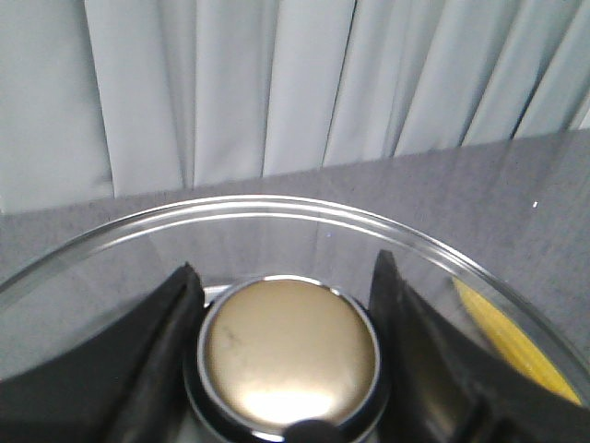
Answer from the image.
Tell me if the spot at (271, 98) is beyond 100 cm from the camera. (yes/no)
no
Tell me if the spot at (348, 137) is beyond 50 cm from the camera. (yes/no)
yes
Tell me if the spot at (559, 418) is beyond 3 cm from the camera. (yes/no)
yes
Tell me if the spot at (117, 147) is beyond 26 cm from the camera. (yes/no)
yes
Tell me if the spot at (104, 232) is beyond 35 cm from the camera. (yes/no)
no
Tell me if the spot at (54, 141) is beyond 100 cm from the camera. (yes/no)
no
